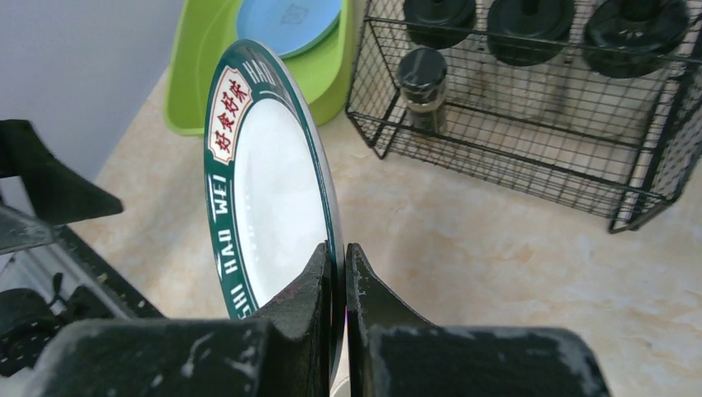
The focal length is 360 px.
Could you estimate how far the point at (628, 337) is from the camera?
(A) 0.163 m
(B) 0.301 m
(B) 0.301 m
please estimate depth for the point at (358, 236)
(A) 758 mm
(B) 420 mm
(B) 420 mm
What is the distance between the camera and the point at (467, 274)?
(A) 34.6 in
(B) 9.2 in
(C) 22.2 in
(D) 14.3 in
(D) 14.3 in
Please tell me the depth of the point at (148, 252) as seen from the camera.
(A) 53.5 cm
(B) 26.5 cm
(A) 53.5 cm
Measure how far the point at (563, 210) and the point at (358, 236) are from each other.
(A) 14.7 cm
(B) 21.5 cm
(B) 21.5 cm
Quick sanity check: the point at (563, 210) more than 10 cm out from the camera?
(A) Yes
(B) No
(A) Yes
